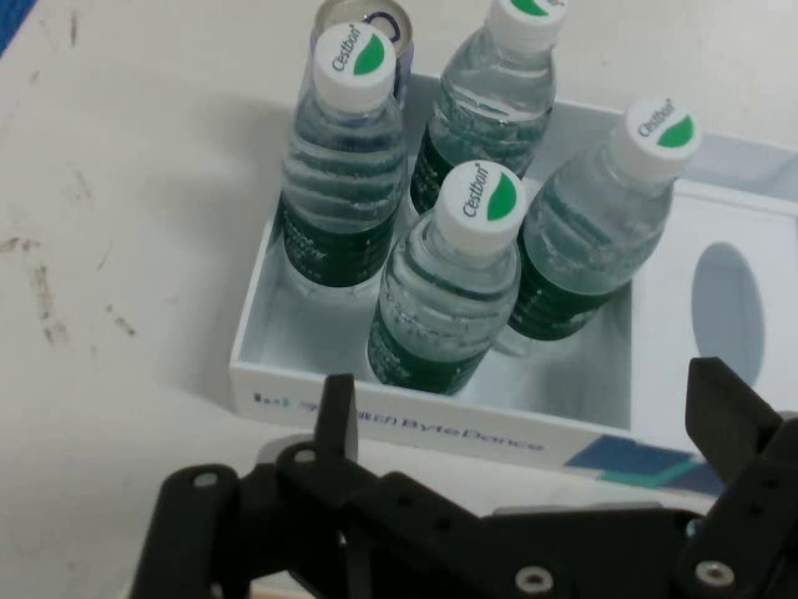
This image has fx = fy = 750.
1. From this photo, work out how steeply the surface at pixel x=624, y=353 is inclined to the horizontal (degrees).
86°.
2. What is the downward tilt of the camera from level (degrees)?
63°.
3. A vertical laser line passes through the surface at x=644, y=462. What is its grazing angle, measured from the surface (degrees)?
1°.
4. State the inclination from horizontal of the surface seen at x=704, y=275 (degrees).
3°.
